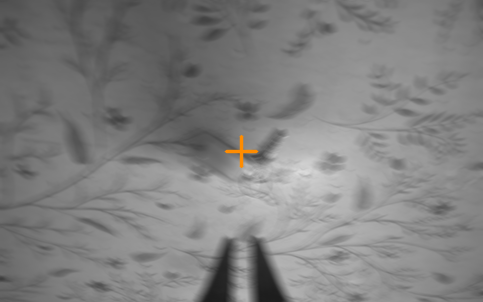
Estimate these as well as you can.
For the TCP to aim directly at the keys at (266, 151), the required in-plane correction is 1.8 centimeters right and 3.6 centimeters up.
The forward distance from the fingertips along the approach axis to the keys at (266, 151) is 4.1 centimeters.
